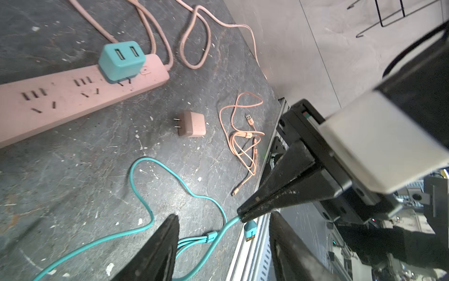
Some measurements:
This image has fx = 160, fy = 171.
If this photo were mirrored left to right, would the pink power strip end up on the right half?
Yes

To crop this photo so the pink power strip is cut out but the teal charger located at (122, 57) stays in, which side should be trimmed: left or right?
Left

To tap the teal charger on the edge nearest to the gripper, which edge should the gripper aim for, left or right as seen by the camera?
Right

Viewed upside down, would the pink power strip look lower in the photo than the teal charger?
No

